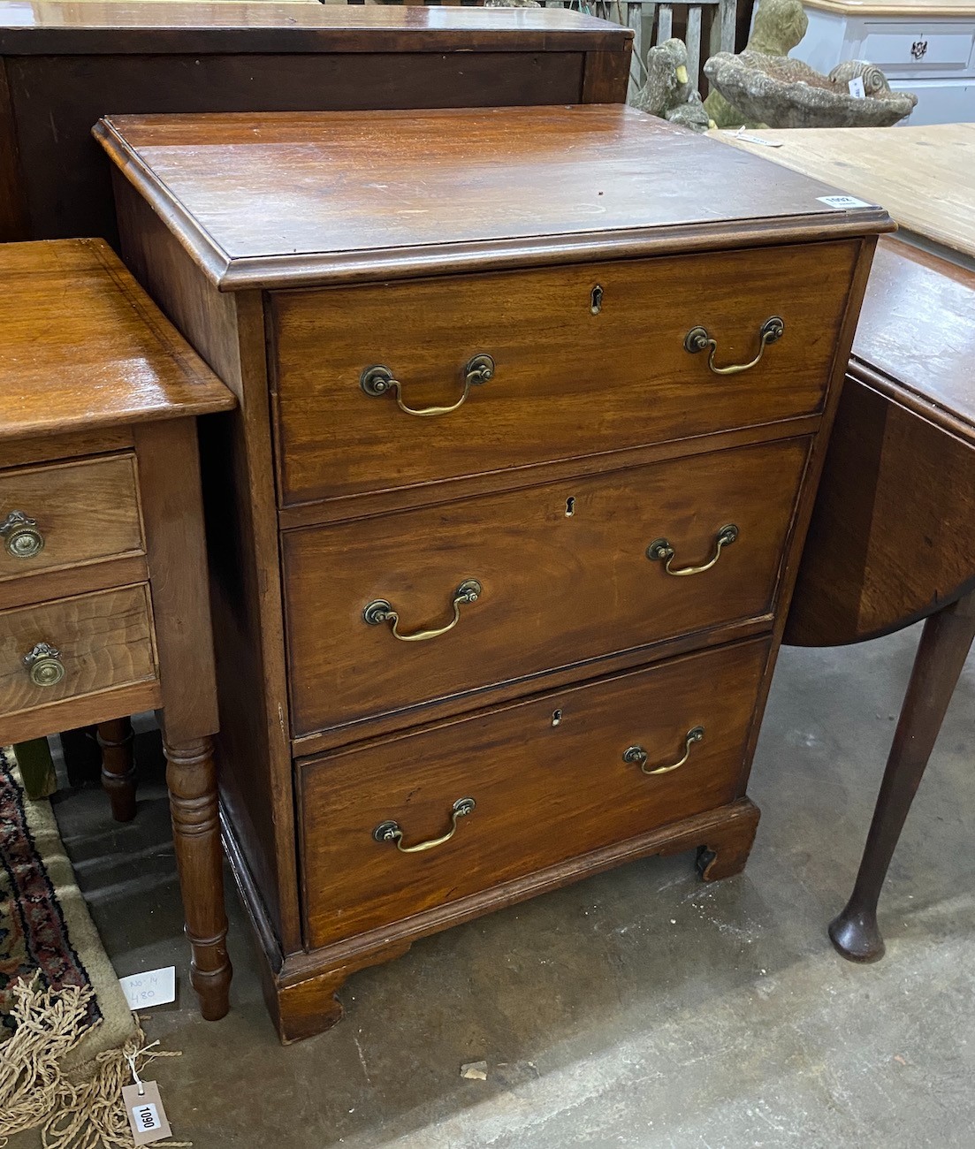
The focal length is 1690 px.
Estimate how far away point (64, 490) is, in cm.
143.8
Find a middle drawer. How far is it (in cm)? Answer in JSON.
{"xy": [530, 581], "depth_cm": 168.0}
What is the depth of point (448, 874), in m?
1.855
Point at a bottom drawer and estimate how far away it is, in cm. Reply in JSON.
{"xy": [520, 787], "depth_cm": 183.8}
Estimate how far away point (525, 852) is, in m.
1.903
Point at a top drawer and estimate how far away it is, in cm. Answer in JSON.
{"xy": [545, 366], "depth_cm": 154.6}
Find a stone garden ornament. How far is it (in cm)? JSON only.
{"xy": [672, 87], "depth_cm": 414.3}
